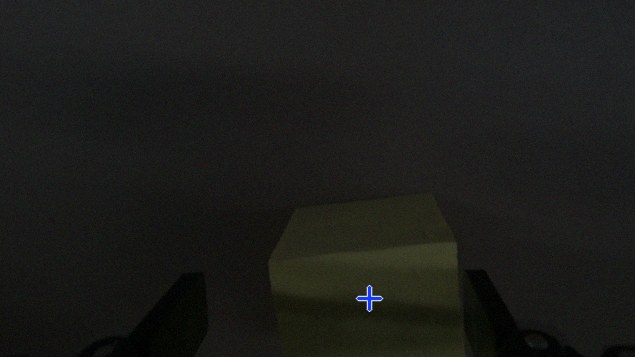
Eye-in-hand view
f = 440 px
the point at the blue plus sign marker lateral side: Right
